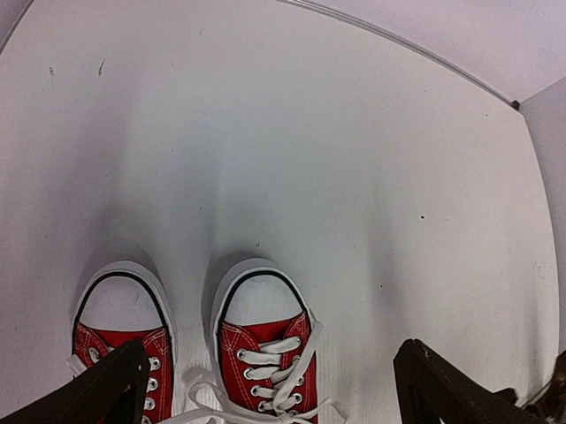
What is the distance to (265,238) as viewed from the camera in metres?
0.288

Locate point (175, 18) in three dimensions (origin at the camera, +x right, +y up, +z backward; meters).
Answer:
(-0.129, 0.244, -0.323)

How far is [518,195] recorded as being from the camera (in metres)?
0.491

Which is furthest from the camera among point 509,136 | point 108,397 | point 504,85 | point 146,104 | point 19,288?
point 504,85

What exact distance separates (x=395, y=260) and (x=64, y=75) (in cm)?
43.8

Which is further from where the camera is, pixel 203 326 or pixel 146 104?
pixel 146 104

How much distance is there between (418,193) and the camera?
375 mm

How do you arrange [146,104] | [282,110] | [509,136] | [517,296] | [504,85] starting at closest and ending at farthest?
[146,104] < [282,110] < [517,296] < [509,136] < [504,85]

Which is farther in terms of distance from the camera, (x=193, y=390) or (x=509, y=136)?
(x=509, y=136)

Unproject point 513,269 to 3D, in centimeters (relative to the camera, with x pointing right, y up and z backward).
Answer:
(43.6, -11.6, -42.5)

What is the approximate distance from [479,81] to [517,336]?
0.581 metres

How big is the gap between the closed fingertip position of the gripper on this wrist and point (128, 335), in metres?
0.146

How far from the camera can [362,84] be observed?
39.4cm

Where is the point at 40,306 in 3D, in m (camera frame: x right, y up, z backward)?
(-0.206, -0.088, -0.199)

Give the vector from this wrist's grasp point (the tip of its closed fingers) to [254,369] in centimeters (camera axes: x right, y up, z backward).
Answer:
(-1.6, -7.2, -11.3)

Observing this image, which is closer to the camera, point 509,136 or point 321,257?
point 321,257

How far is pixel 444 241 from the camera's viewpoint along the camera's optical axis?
371 mm

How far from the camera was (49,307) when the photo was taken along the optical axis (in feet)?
0.664

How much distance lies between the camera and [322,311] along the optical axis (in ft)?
0.941

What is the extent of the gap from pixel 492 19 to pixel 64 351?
0.832m

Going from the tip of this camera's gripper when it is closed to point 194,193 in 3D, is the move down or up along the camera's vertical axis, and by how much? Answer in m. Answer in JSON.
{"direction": "up", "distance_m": 0.064}

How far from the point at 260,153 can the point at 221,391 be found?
230mm

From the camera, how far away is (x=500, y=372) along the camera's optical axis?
36.0 cm

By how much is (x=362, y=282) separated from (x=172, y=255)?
0.198 metres

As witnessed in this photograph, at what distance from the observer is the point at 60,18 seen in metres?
0.269

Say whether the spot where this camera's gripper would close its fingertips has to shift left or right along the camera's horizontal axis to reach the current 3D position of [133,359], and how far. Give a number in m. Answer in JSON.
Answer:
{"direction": "left", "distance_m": 0.048}

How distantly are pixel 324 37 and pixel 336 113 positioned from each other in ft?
0.461
